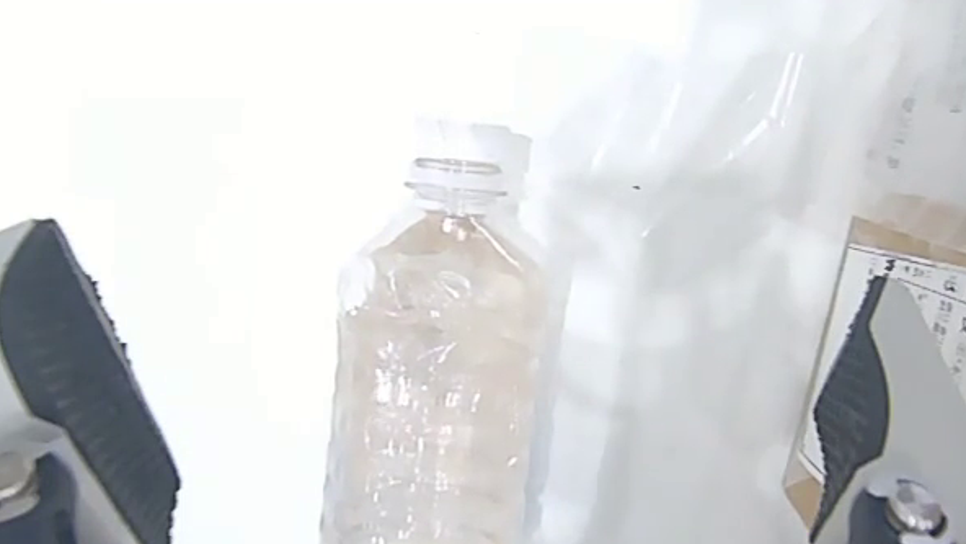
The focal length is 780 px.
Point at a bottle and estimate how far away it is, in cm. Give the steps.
Pixel: (444, 307)
Opposite edges: (333, 405), (532, 423)
Size in pixels = √((532 − 333)² + (423 − 405)²) = 200 px
Physical size ≈ 6.9 cm
Depth = focal length × physical size / size in pixels = 780 × 6.9 / 200 = 26.9 cm
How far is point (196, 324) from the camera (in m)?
0.289
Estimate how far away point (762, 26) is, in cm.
25.9
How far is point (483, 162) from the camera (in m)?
0.232
